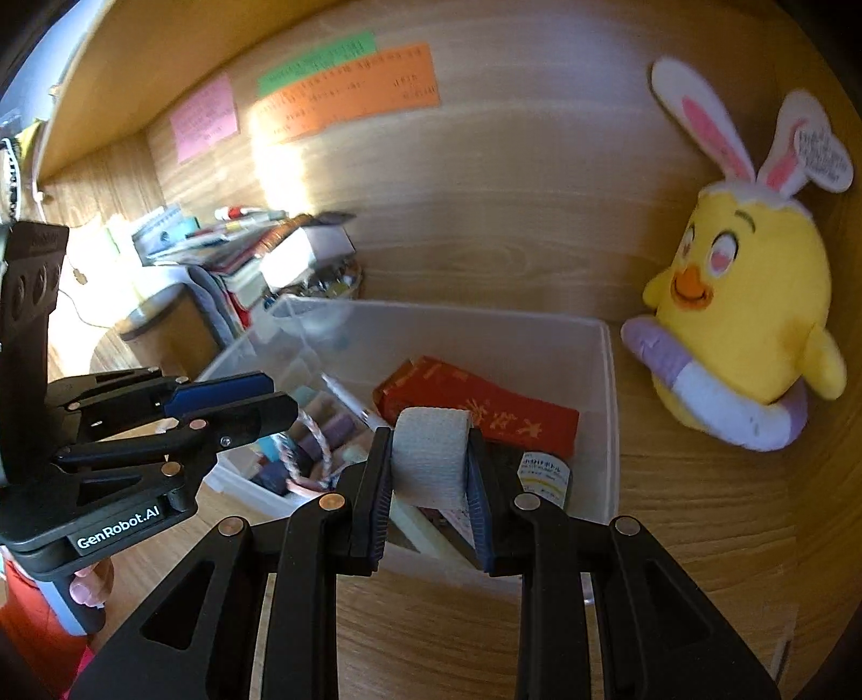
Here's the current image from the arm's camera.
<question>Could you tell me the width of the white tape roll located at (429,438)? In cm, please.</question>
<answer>2.4 centimeters</answer>
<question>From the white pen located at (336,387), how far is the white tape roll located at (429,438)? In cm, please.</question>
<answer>14.5 centimeters</answer>
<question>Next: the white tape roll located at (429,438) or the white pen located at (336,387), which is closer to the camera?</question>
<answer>the white tape roll</answer>
